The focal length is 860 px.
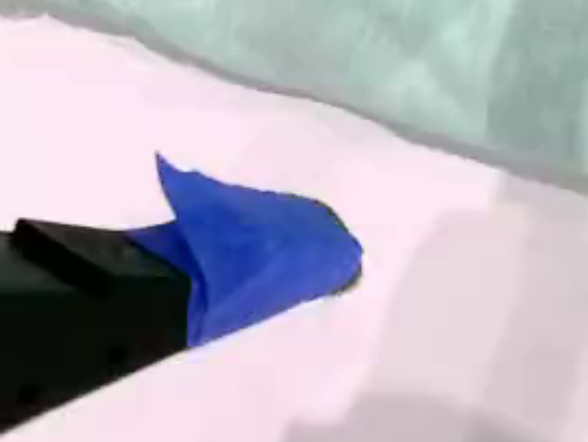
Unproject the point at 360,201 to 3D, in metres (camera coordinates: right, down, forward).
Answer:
(0.012, -0.003, 0.151)

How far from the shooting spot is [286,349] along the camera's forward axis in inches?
6.10

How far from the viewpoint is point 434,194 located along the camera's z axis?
0.467ft

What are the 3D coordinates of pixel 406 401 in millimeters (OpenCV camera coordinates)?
(18, 30, 137)

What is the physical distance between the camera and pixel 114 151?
0.659 ft

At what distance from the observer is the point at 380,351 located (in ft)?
0.468

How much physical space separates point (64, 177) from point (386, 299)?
99mm

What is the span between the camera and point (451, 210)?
0.459ft

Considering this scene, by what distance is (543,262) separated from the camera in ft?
0.418

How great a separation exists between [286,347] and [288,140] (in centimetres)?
3.9

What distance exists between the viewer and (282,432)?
0.151m

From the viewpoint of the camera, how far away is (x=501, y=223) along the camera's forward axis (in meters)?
0.133

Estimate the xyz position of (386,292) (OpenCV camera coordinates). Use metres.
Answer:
(0.016, 0.012, 0.144)

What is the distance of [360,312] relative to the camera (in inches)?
5.76
